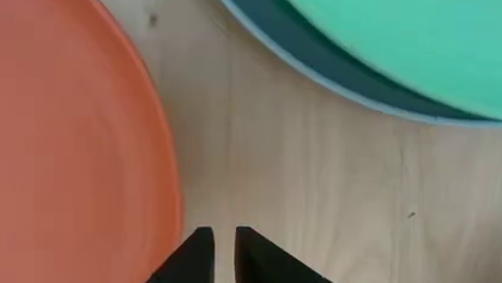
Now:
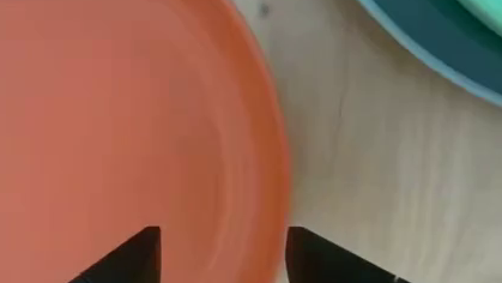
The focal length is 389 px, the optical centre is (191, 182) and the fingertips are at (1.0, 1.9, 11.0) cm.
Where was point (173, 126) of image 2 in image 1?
[73, 131]
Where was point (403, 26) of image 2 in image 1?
[269, 34]
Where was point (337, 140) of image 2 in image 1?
[229, 140]
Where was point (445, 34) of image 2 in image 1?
[306, 43]
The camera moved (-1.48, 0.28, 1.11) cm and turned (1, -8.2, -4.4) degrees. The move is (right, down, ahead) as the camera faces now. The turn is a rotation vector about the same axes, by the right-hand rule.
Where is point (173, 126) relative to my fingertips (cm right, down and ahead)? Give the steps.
In image 1: (73, 131)
Lens distortion: small
With the camera's turn undone = (73, 131) rotated by (-1, 8.2, 4.4) degrees = (136, 133)
Shift in x = 136 - 173 = -37 px
Pixels from centre = 136 - 191 = -55 px
Depth = (focal length * move right - pixels from centre * move ahead) / shift = (389 * (-1.48) - (-55) * 1.11) / (-37) = (-575.72 - (-61.05)) / (-37) = -514.67 / (-37) = 13.9 cm
Right of the camera = (x - centre x) * depth / focal length = (173 - 191) * 13.9 / 389 = -0.6 cm
Down from the camera = (y - centre y) * depth / focal length = (126 - 182) * 13.9 / 389 = -2.0 cm
From the fingertips = (right, down, depth) - fingertips = (-0.6, -2.0, 13.9) - (1.0, 1.9, 11.0) = (-1.6, -3.9, 2.9) cm
Is that point where the fingertips would close? no
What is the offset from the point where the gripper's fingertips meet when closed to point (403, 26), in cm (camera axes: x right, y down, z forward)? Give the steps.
In image 1: (269, 34)
Lens distortion: small
With the camera's turn undone = (269, 34) rotated by (-1, 8.2, 4.4) degrees = (340, 44)
Shift in x = 340 - 403 = -63 px
Pixels from centre = 340 - 191 = 149 px
Depth = (focal length * move right - pixels from centre * move ahead) / shift = (389 * (-1.48) - 149 * 1.11) / (-63) = (-575.72 - 165.39) / (-63) = -741.11 / (-63) = 11.8 cm
Right of the camera = (x - centre x) * depth / focal length = (403 - 191) * 11.8 / 389 = 6.4 cm
Down from the camera = (y - centre y) * depth / focal length = (26 - 182) * 11.8 / 389 = -4.7 cm
From the fingertips = (right, down, depth) - fingertips = (6.4, -4.7, 11.8) - (1.0, 1.9, 11.0) = (5.4, -6.6, 0.8) cm
Is that point where the fingertips would close? no
